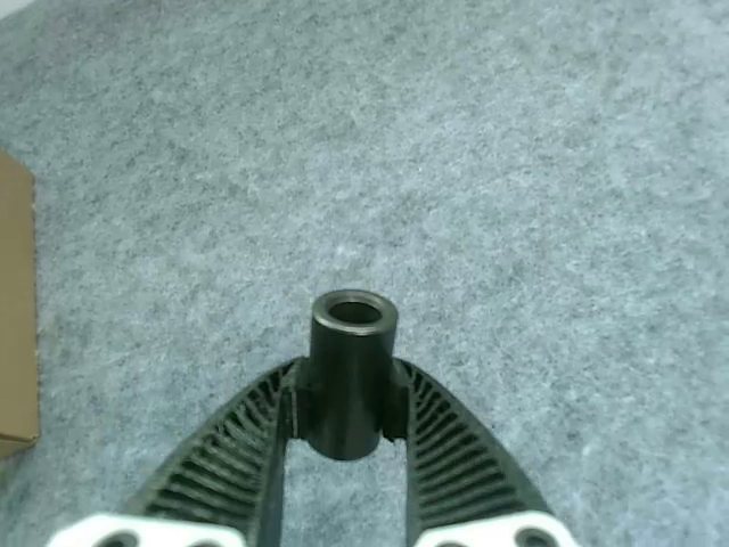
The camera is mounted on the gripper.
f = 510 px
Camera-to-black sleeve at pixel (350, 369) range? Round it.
0.10 m
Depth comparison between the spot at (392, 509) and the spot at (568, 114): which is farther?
The spot at (568, 114)
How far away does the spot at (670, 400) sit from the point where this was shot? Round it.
0.15 m
